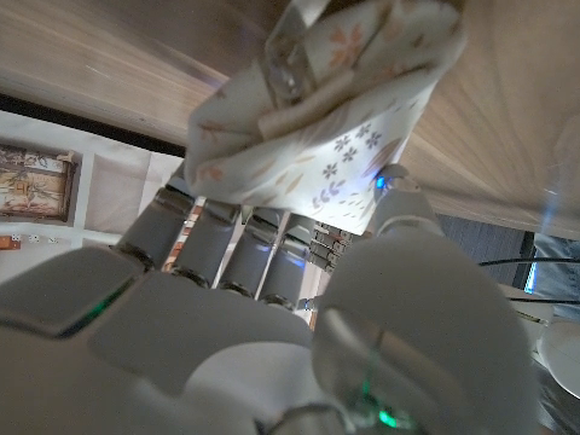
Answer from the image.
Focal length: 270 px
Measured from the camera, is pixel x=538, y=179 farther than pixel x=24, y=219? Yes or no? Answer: No
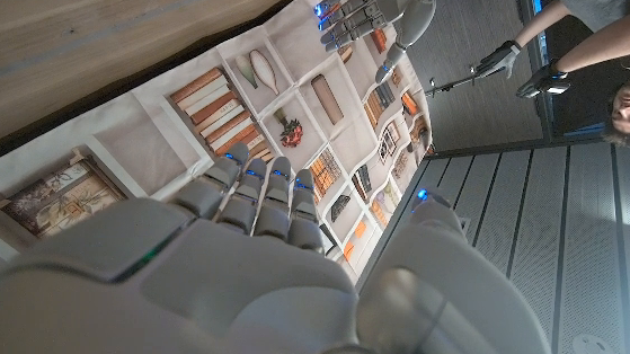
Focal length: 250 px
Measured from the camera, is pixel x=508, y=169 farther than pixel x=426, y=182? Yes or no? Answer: No
